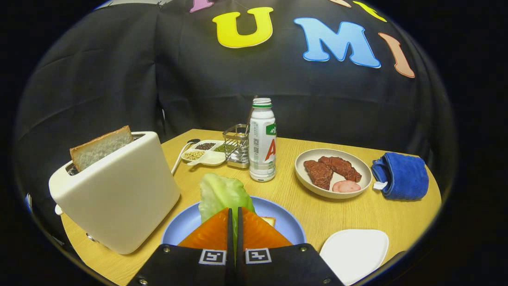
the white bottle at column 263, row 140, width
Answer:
5.7 cm
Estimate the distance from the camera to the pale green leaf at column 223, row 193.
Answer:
15.6 cm
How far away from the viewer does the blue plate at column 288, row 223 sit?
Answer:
20.5 cm
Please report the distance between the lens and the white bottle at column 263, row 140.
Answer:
30.2 cm
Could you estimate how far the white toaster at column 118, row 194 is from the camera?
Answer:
15.1 cm
